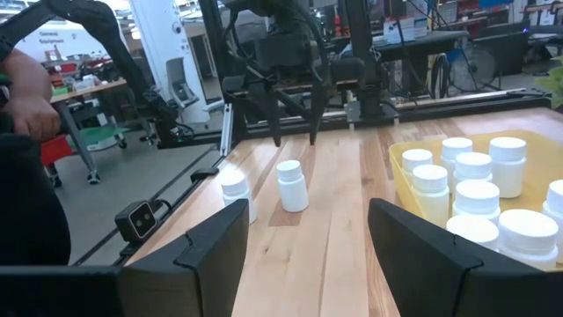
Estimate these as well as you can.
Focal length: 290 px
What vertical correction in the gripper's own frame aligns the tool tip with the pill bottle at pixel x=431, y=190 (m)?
0.085 meters down
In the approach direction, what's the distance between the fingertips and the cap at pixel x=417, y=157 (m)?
0.242 meters
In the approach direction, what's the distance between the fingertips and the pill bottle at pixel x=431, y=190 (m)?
0.184 meters
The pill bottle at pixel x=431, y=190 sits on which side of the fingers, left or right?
Right
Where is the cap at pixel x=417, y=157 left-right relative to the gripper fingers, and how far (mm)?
158 millimeters right
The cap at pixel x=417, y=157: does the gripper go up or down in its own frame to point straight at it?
Down
